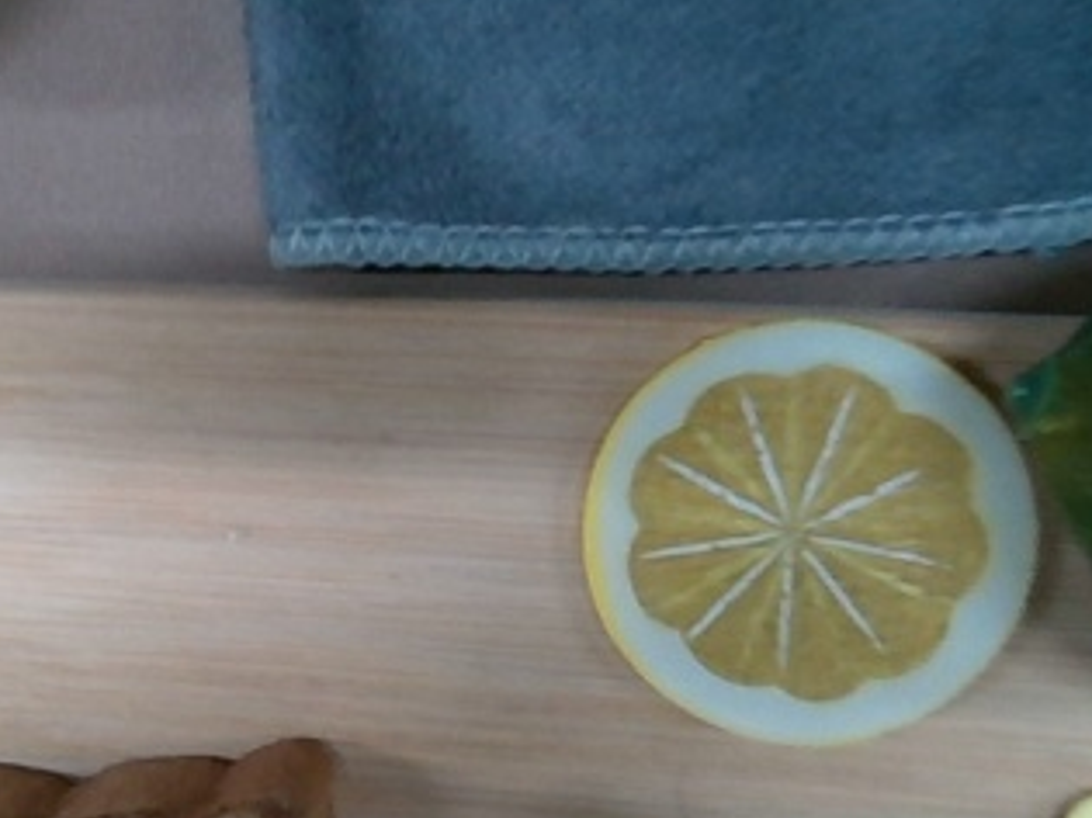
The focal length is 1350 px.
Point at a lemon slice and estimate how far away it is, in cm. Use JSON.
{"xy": [812, 521], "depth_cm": 17.9}
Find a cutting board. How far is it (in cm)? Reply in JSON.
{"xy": [64, 528], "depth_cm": 20.2}
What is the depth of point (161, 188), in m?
0.20
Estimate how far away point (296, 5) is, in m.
0.18
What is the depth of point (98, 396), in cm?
19.6
